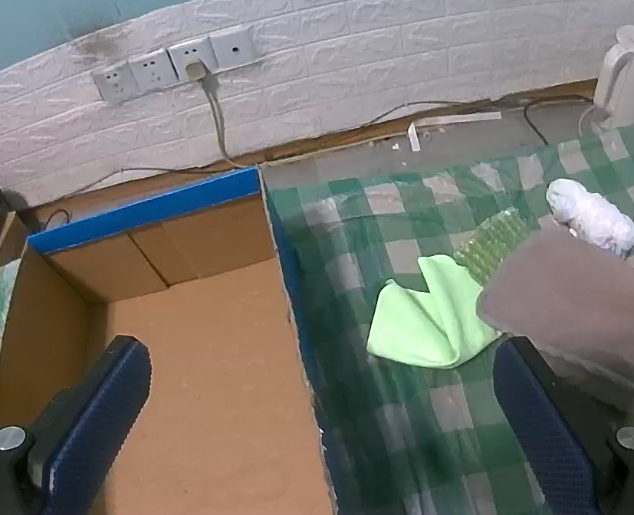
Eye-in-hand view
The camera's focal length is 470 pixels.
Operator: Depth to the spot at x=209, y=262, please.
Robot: I'd estimate 0.419 m.
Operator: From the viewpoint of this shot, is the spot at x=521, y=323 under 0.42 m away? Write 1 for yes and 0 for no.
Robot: 1
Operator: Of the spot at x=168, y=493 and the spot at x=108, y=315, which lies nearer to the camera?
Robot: The spot at x=168, y=493 is the nearer one.
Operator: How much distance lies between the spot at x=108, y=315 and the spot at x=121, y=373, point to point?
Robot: 0.376 m
